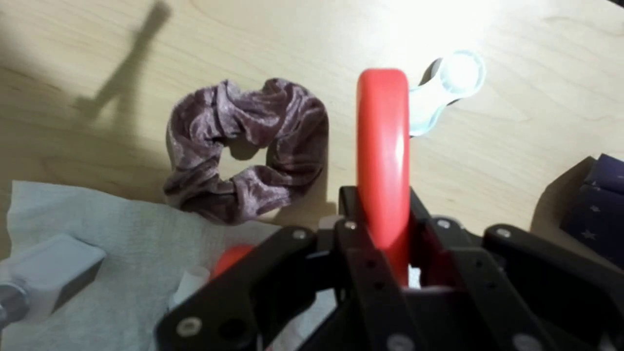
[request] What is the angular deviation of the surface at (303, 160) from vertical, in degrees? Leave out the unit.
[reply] 83
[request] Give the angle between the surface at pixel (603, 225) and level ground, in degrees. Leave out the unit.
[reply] 69
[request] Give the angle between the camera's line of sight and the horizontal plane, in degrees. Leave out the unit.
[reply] 81
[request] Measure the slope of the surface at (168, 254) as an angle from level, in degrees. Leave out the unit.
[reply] 1
